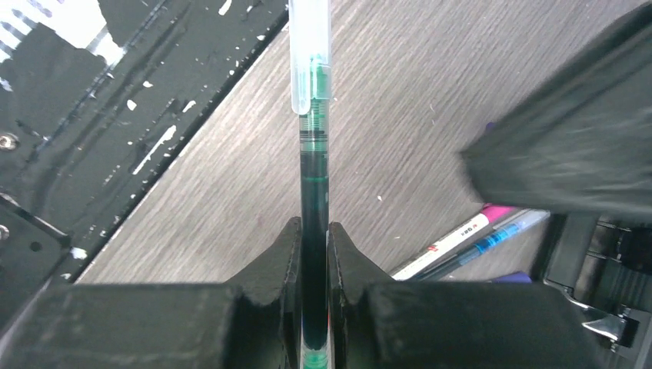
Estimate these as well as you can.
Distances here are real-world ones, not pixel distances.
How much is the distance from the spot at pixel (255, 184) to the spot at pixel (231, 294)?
Close to 194 mm.
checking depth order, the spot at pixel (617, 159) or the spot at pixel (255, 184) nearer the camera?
That would be the spot at pixel (617, 159).
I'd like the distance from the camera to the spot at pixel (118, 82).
208 mm.
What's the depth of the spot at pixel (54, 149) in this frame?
I'd estimate 204 mm.
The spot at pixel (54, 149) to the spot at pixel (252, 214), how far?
Looks like 128 mm.
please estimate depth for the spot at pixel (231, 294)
39 mm or so.
